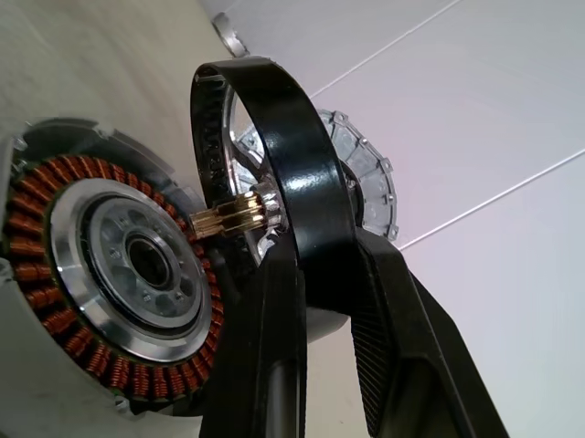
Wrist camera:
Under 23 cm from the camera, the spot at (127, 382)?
yes
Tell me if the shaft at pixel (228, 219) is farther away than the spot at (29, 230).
yes
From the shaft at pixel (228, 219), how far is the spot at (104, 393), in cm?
about 6.7 cm
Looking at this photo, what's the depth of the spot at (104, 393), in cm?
about 8.5 cm
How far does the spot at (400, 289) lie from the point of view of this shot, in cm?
about 6.5 cm
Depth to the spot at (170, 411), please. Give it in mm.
about 107 mm
